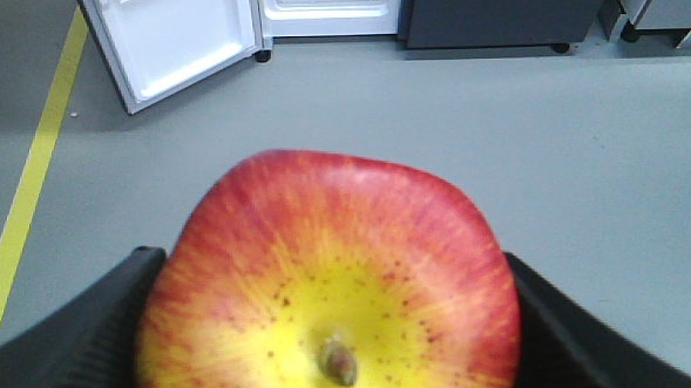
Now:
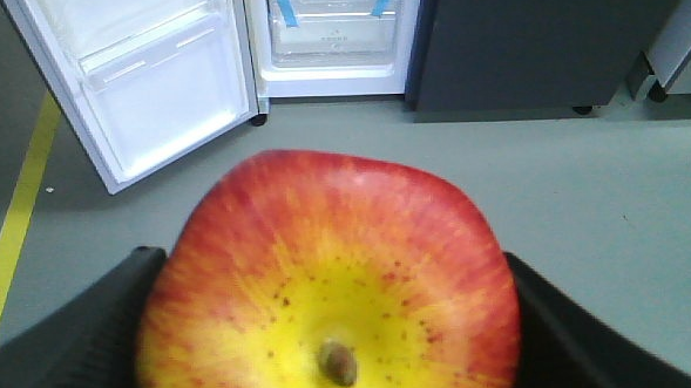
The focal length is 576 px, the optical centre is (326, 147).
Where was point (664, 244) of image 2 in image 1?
[630, 160]
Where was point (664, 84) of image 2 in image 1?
[633, 21]
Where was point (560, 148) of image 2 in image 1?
[538, 80]
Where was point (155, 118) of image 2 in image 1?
[171, 42]
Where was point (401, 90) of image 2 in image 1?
[394, 30]
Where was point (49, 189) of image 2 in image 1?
[74, 113]
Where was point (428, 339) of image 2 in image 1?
moved
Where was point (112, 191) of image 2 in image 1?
[131, 111]
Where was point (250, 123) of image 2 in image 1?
[255, 59]
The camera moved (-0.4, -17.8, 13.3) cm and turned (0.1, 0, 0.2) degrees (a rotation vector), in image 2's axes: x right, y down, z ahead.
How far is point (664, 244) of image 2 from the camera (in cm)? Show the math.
In image 1: (630, 160)
Lens distortion: small
With the camera's turn undone = (630, 160) rotated by (-0.1, 0, -0.2) degrees = (630, 160)
Parallax in y = 160 - 244 = -84 px
Pixels from centre = 160 - 147 = 13 px
Depth = (focal length × move down - pixels from centre × move ahead) / parallax = (576 × (-17.8) - 13 × 13.3) / (-84) = (-10252.8 - 172.9) / (-84) = -10425.7 / (-84) = 124.1 cm
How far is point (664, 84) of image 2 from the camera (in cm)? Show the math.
In image 1: (633, 21)
Lens distortion: small
With the camera's turn undone = (633, 21) rotated by (-0.1, 0, -0.2) degrees = (632, 21)
Parallax in y = 21 - 84 = -63 px
Pixels from centre = 21 - 147 = -126 px
Depth = (focal length × move down - pixels from centre × move ahead) / parallax = (576 × (-17.8) - (-126) × 13.3) / (-63) = (-10252.8 - (-1675.8)) / (-63) = -8577 / (-63) = 136.1 cm
